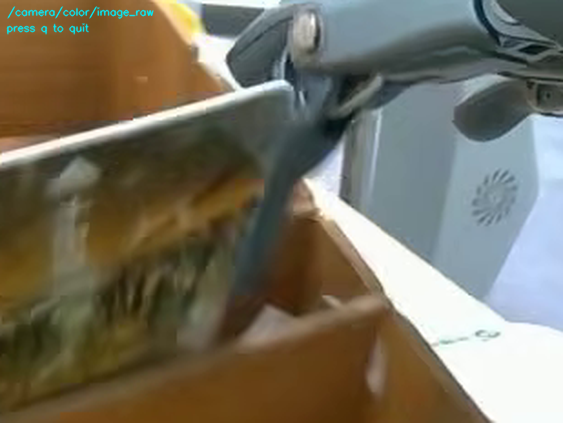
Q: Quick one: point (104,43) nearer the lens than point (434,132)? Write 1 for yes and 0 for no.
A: 1
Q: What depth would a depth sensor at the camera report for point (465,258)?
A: Approximately 122.5 centimeters.
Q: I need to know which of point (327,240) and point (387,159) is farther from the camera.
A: Point (387,159).
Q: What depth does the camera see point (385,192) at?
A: Approximately 127.0 centimeters.
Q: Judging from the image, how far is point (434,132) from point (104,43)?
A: Approximately 98.7 centimeters.
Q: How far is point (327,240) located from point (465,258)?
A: Approximately 110.8 centimeters.
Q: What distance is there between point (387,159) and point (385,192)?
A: Approximately 5.3 centimeters.
